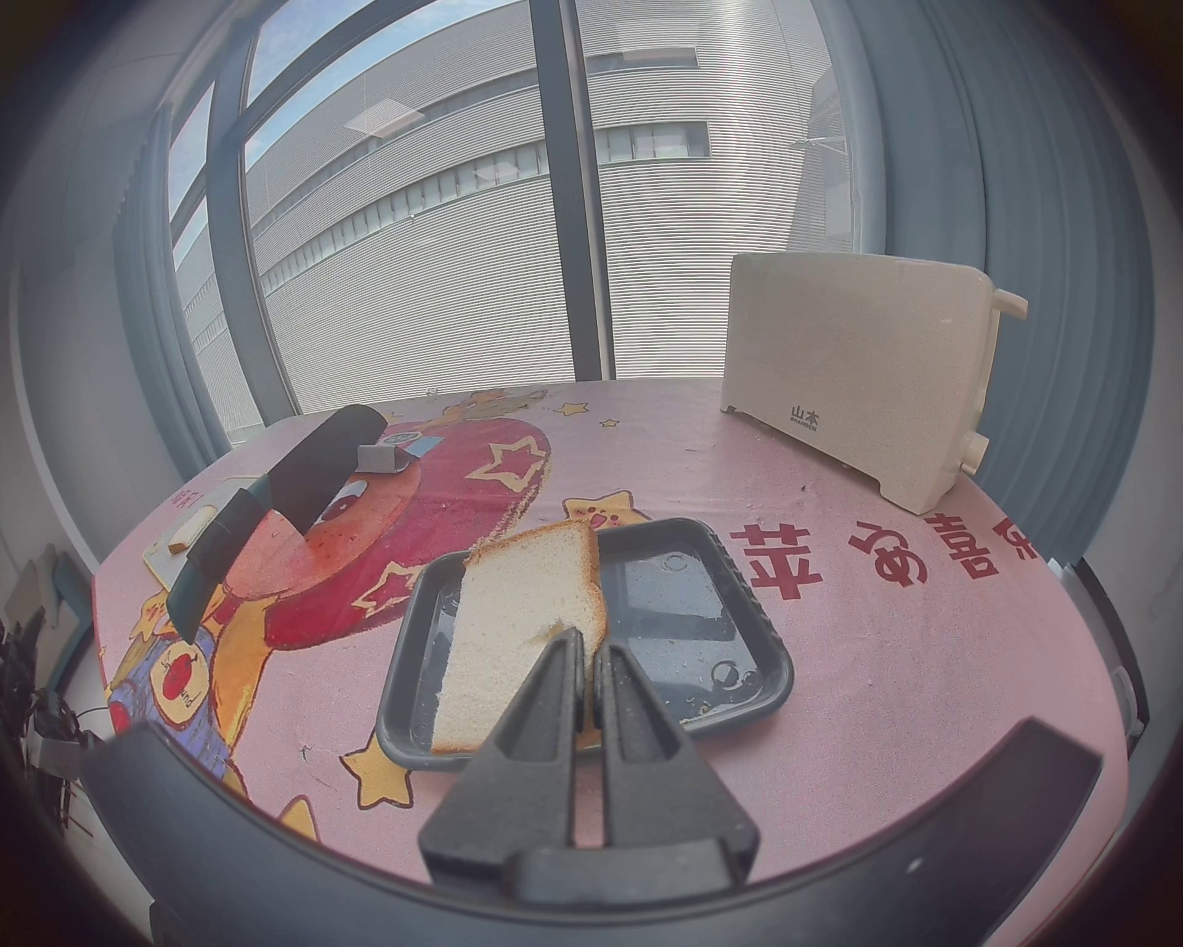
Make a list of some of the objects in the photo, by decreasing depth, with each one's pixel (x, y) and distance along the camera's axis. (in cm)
1. small gray box: [374, 458]; 27.7 cm
2. dark gray plastic tray: [671, 590]; 14.6 cm

